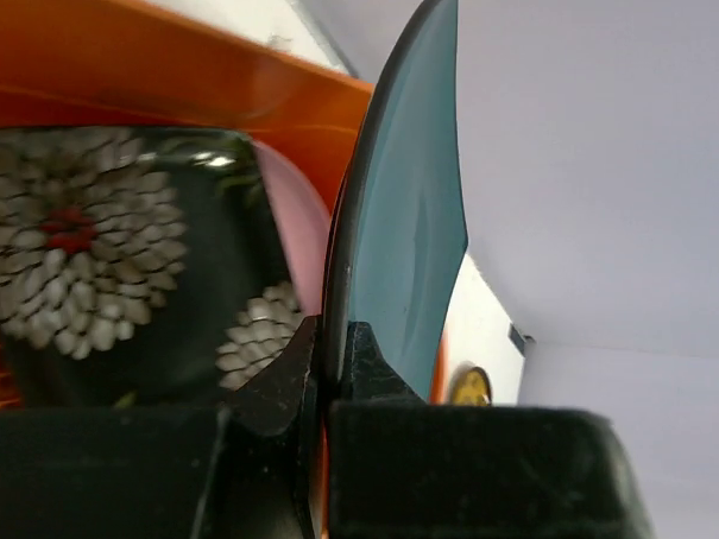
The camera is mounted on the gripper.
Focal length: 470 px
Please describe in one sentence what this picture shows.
A dark gripper appears in front of a thin blue-grey object with a dark edge, beside an orange container holding a dark, flower-patterned plate and a pink item.

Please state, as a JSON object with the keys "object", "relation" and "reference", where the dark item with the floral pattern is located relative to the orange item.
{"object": "dark flower-patterned plate", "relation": "in", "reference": "orange container"}

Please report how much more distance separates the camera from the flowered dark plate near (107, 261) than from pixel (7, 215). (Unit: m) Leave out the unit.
0.040

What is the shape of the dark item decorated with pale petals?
Roughly square with rounded corners

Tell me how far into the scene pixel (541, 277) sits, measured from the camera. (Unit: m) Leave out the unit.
0.850

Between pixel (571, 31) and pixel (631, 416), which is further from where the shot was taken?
pixel (631, 416)

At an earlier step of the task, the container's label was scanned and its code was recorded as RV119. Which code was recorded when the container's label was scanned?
The recorded code was RV119.

